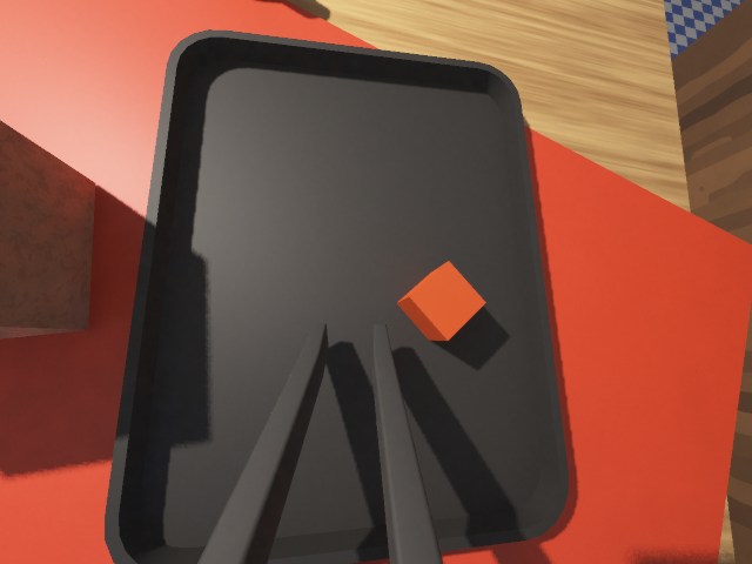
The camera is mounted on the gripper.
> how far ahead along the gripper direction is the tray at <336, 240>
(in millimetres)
Around 40mm forward.
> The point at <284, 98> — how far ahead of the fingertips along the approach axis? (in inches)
Estimated 3.6in.
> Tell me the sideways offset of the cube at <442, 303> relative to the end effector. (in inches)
Maybe 1.6in right.
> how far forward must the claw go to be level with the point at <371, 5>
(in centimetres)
The point at <371, 5>: 15.8cm.
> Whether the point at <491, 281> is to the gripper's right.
yes
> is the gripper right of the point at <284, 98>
yes
